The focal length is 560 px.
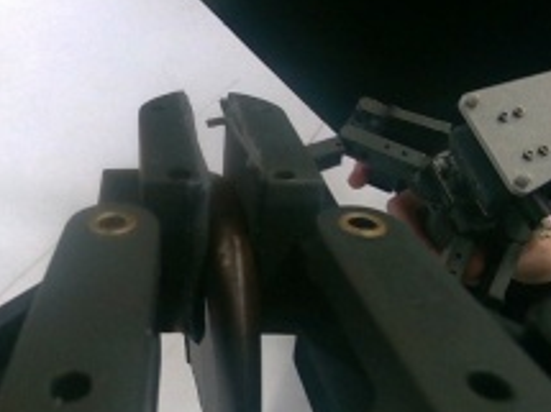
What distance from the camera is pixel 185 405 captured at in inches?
12.29

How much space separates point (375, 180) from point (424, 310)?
286mm

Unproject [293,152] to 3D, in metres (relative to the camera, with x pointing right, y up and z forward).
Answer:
(0.003, 0.009, 0.097)

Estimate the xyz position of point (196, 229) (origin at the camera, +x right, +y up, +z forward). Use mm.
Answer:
(-13, -4, 88)

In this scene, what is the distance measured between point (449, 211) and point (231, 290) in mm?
258

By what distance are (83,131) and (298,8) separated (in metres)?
0.616

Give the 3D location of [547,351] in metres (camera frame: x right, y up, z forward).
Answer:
(0.029, -0.016, 0.068)

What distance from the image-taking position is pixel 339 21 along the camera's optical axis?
91.8cm

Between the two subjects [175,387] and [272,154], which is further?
[175,387]

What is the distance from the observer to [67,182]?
0.333 meters

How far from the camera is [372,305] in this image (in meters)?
0.067

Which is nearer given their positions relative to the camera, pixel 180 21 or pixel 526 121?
pixel 526 121

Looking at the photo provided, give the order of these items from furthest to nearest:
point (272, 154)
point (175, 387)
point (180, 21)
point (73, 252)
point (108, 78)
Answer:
point (180, 21), point (108, 78), point (175, 387), point (272, 154), point (73, 252)

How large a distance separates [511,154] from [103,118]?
0.831ft

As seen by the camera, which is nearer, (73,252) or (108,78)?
(73,252)

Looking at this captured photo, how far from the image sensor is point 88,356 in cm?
5.6

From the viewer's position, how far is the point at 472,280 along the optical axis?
317 millimetres

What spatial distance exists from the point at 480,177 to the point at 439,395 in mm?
272

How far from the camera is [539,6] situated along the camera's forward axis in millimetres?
932

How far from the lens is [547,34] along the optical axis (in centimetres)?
96.0

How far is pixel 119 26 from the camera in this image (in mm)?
451

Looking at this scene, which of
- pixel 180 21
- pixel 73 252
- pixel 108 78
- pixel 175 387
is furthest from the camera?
pixel 180 21

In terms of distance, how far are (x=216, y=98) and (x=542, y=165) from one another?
28.1 cm
